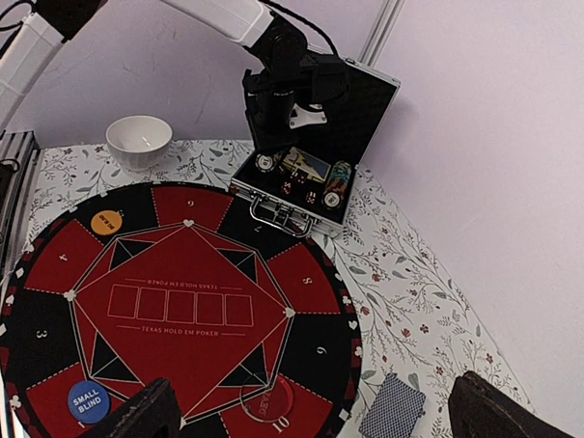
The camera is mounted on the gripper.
- the blue button L/R of the jaws: left
- approach-axis distance from the jaw tips to the blue button (mm): 99
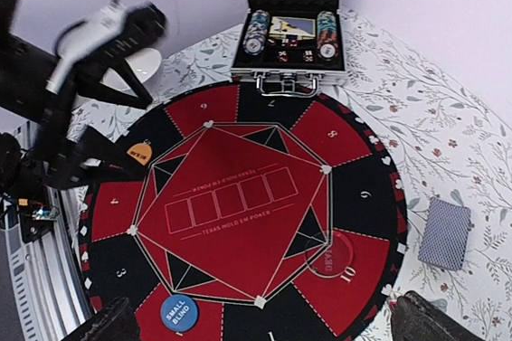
- the blue disc L/R of the jaws: left
- approach-axis distance from the jaw tips to the blue disc (mm): 162
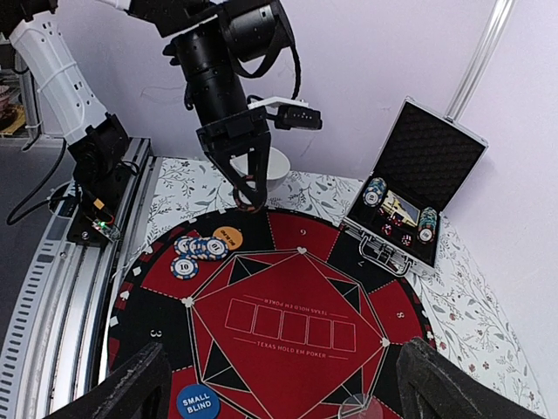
- the blue button L/R of the jaws: left
- approach-axis distance from the jaw tips to the blue button (mm): 95
